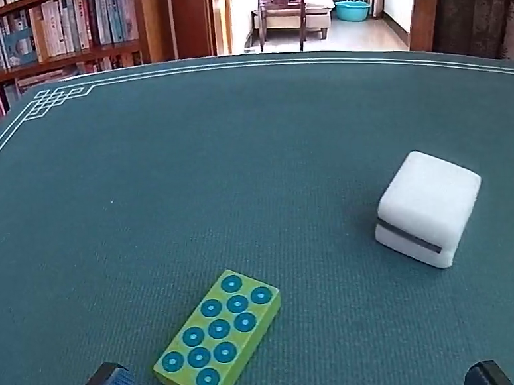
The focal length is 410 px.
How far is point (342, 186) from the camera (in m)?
0.255
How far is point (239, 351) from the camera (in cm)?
16.0
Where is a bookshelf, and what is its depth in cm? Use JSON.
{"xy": [20, 14], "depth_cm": 100.6}
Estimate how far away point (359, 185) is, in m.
0.256
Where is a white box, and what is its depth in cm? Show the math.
Position in the image: (428, 208)
Endpoints: (383, 193), (466, 224)
Size in pixels = √((466 − 383)² + (224 − 193)²) = 89 px
Real size ≈ 4.5 cm
Depth = focal length × real size ÷ size in pixels = 410 × 4.5 ÷ 89 = 20.7 cm
